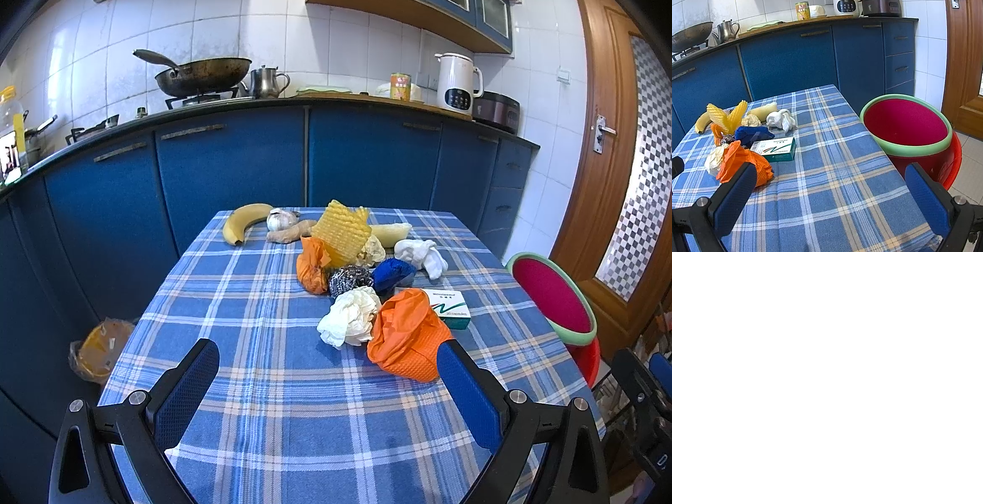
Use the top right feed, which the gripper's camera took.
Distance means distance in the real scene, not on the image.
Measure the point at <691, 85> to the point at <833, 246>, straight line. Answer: About 77.6 cm apart.
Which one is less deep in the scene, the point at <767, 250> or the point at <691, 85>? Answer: The point at <767, 250>, by the look of it.
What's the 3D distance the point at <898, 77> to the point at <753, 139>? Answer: Close to 116.6 cm.
